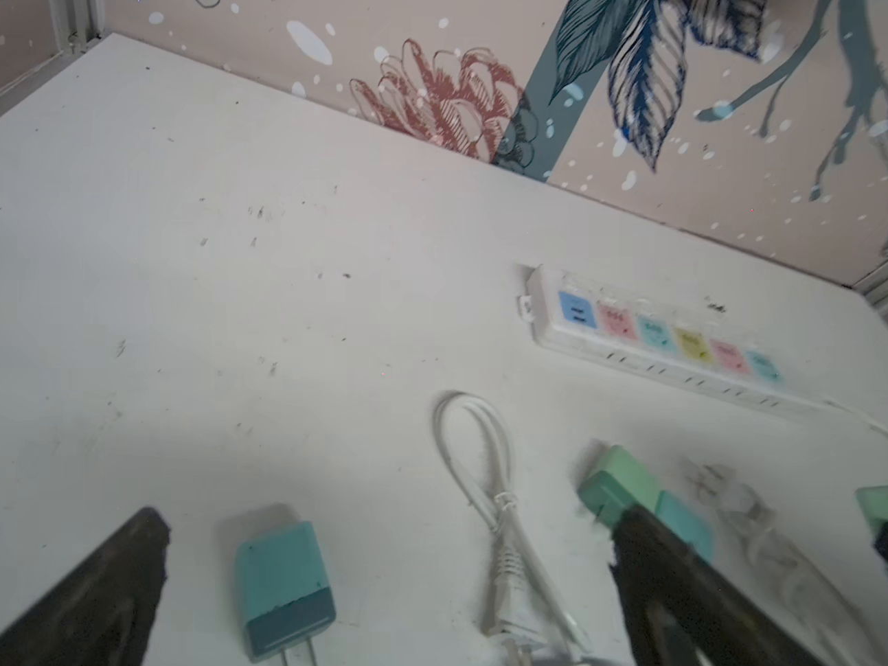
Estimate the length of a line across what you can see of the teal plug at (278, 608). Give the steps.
Physical size ≈ 4.4 cm
Opposite edges: (239, 619), (332, 594)
Apparent size = sqrt((332 - 239)^2 + (619 - 594)^2) = 96 px
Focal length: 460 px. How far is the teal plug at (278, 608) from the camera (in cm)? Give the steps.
Distance = focal length * physical size / apparent size = 460 * 4.4 / 96 = 21.1 cm
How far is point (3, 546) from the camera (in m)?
0.223
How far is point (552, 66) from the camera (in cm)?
58.5
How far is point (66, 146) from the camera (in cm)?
40.5
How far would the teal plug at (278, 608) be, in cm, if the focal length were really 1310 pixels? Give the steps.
Distance = focal length * physical size / apparent size = 1310 * 4.4 / 96 = 60.0 cm
